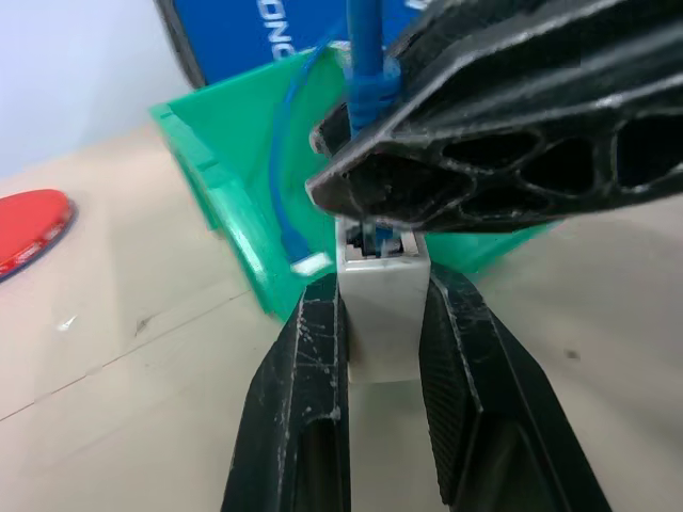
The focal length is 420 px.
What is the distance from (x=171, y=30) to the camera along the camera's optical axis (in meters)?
0.357

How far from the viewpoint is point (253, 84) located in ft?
0.741

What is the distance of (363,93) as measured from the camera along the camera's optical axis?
0.060 meters

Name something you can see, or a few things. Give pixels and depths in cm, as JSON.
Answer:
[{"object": "white coupler", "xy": [379, 304], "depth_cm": 8.1}]

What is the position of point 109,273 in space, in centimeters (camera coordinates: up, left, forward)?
(-1.0, 14.5, 26.2)

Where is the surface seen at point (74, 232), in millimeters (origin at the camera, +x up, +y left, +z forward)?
(20, 208, 325)

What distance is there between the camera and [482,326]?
2.65 inches

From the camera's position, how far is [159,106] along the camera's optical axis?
8.46 inches

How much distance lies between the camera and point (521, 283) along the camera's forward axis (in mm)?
168

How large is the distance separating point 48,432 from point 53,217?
0.200 meters

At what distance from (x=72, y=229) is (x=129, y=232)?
0.064 m

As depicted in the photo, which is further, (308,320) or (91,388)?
(91,388)

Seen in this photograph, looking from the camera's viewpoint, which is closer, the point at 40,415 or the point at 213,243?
the point at 40,415

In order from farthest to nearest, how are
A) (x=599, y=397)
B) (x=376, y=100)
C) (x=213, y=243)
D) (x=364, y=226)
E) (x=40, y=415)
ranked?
(x=213, y=243) > (x=40, y=415) > (x=599, y=397) > (x=364, y=226) > (x=376, y=100)

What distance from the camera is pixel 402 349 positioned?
0.087 meters

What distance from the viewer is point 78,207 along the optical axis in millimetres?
366

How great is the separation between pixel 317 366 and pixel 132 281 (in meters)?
0.220

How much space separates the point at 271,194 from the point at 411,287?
18.2 cm
